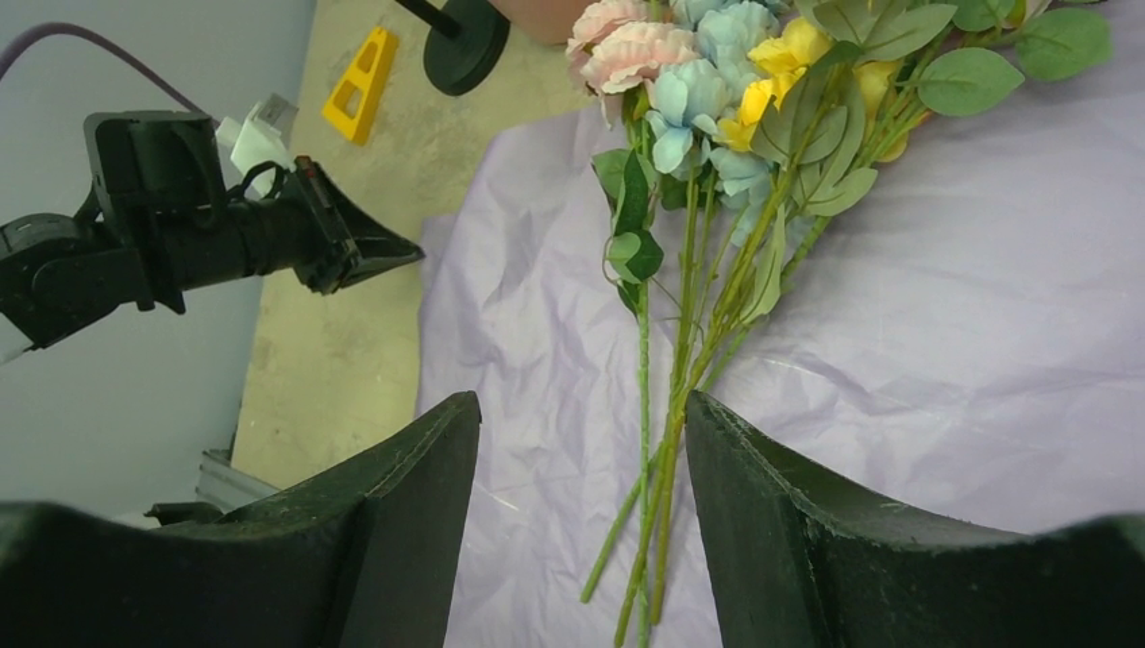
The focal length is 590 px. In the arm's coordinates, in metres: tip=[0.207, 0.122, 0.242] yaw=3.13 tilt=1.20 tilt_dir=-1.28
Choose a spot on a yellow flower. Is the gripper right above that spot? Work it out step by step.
Yellow flower: at (789, 53)
Going straight down, the gripper lands at: (828, 471)
Error right in the image ≈ 0.020 m, after correcting for the viewing angle (in raw pixels, the point is left of the landing spot)
Error up in the image ≈ 0.226 m
Image right, in the arm's axes = (cos(yaw), sin(yaw)) = (cos(3.13), sin(3.13)) = (-1.000, 0.012)
Image up, in the arm's axes = (-sin(yaw), cos(yaw)) = (-0.012, -1.000)
Move = error right · image right + error up · image up = 0.020 · (-1.000, 0.012) + 0.226 · (-0.012, -1.000) = (-0.023, -0.226) m
Goal = tip + move = (0.207, 0.122) + (-0.023, -0.226) = (0.184, -0.104) m
Length of the move = √((-0.023)² + (-0.226)²) = 0.227 m
Lined up (within 0.02 m)? 0.227 ≥ 0.02, so no
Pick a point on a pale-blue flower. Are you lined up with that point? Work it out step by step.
Pale-blue flower: at (689, 91)
Going straight down, the gripper lands at: (828, 471)
Error right in the image ≈ -0.027 m
Error up in the image ≈ 0.203 m
Image right, in the arm's axes = (cos(yaw), sin(yaw)) = (cos(3.13), sin(3.13)) = (-1.000, 0.012)
Image up, in the arm's axes = (-sin(yaw), cos(yaw)) = (-0.012, -1.000)
Move = error right · image right + error up · image up = -0.027 · (-1.000, 0.012) + 0.203 · (-0.012, -1.000) = (0.025, -0.203) m
Goal = tip + move = (0.207, 0.122) + (0.025, -0.203) = (0.232, -0.081) m
Length of the move = √(0.025² + (-0.203)²) = 0.205 m
Lined up (within 0.02 m)? 0.205 ≥ 0.02, so no
